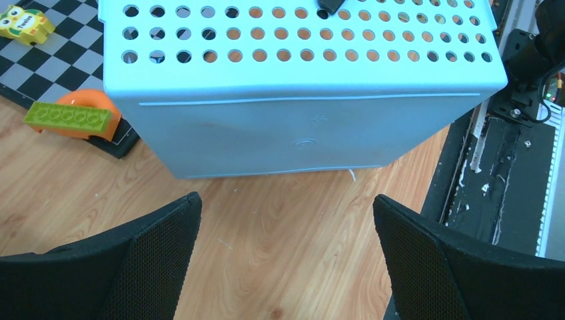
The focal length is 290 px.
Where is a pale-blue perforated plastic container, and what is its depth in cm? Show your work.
Pixel: (258, 87)
Endpoints: (104, 89), (500, 89)
Apparent span = 500 - 104 = 396 px
True span ~ 25.5 cm
Distance = focal length * true span / apparent span = 290 * 25.5 / 396 = 18.7 cm
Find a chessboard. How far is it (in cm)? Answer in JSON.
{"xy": [53, 68], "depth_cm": 42.3}
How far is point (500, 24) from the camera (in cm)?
54.0
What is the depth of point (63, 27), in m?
0.45
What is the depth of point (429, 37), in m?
0.20
